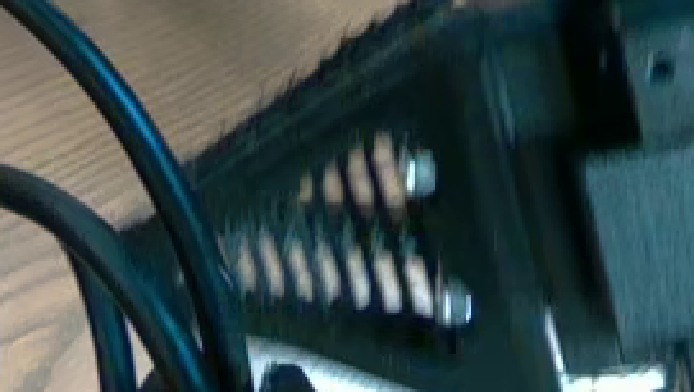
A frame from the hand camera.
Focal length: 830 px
What's the z-distance of pixel (544, 106) from the camera? approximately 117 millimetres
What's the z-distance of pixel (503, 370) from the camera? approximately 123 millimetres
What's the z-distance of pixel (595, 344) from the camera? approximately 122 millimetres
What's the z-distance of pixel (446, 126) from the camera? approximately 117 millimetres
